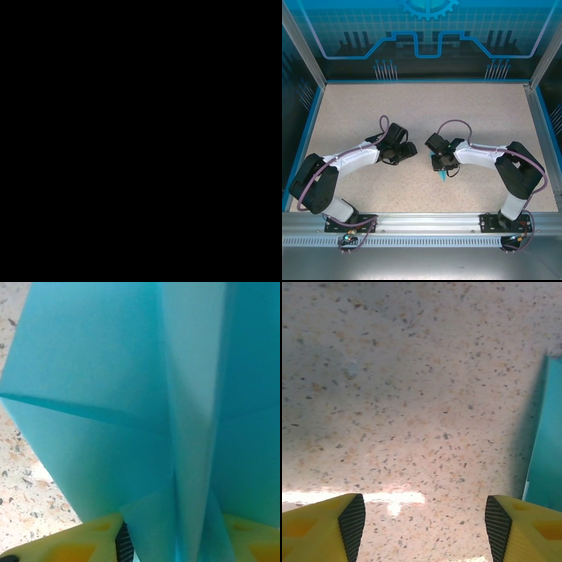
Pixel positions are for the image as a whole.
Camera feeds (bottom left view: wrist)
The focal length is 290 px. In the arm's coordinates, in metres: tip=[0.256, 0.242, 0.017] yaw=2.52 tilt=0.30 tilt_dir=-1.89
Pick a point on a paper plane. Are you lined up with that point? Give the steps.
Paper plane: at (186, 390)
Where the gripper would land: (170, 526)
Offset right in the picture ≈ 0.005 m
Offset up in the picture ≈ 0.046 m
Picture right, in the arm's axes = (cos(yaw), sin(yaw)) = (cos(2.52), sin(2.52)) = (-0.813, 0.582)
Picture up, in the arm's axes = (-sin(yaw), cos(yaw)) = (-0.582, -0.813)
Move = offset right × picture right + offset up × picture up = 0.005 × (-0.813, 0.582) + 0.046 × (-0.582, -0.813) = (-0.031, -0.034) m
New position = tip + move = (0.256, 0.242) + (-0.031, -0.034) = (0.225, 0.208) m
Distance to move = √((-0.031)² + (-0.034)²) = 0.046 m
Lined up (within 0.02 m)? 0.046 ≥ 0.02, so no
